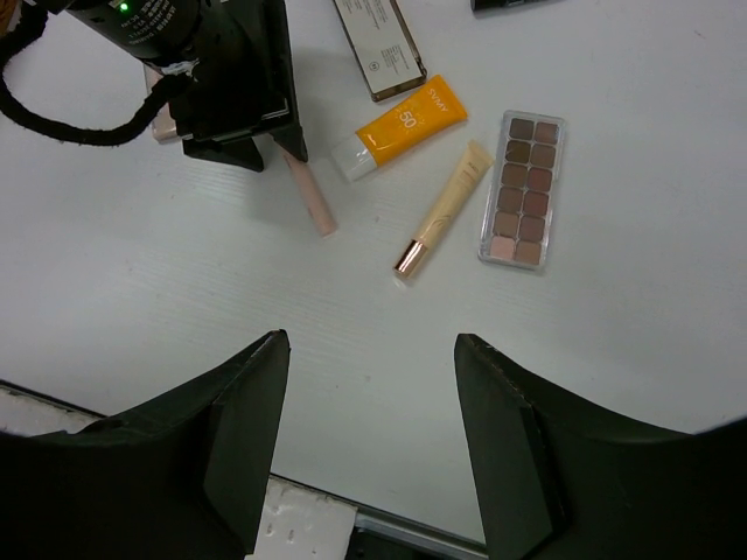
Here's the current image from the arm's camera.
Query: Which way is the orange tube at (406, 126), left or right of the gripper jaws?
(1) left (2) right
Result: 2
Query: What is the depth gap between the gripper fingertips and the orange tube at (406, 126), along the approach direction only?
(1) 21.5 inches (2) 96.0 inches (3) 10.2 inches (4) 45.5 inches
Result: 3
